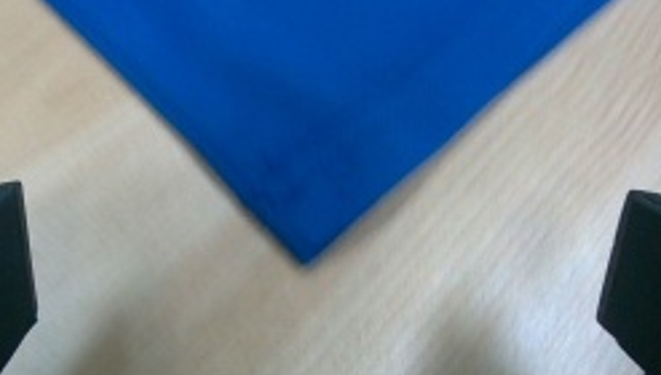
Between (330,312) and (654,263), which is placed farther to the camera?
(330,312)

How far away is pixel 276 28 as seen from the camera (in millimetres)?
139

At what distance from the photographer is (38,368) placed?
100 millimetres

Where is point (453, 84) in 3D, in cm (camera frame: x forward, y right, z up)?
(14.0, 2.8, 2.4)

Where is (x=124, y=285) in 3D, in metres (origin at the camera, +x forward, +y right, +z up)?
(0.109, -0.040, -0.019)

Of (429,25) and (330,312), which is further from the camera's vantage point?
(429,25)

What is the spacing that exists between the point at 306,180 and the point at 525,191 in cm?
4.8

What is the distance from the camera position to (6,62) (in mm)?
124

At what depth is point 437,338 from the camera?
0.11 m

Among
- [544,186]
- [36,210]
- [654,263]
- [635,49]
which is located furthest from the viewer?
[635,49]

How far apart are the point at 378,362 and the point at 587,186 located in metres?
0.06

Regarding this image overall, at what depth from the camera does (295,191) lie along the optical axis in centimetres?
12.2

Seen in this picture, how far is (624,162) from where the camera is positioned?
0.14 meters

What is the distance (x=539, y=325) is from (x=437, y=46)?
67mm

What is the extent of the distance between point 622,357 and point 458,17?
0.08m

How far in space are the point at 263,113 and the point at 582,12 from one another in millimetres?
87

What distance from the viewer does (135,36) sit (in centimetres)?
13.2

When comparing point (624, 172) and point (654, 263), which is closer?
point (654, 263)

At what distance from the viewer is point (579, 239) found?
0.13 m

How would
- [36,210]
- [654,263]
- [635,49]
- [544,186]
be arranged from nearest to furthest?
1. [654,263]
2. [36,210]
3. [544,186]
4. [635,49]

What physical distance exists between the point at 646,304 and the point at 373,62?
0.08 meters

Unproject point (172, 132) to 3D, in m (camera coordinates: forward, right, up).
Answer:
(0.124, -0.034, 0.012)

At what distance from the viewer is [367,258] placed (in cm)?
11.9
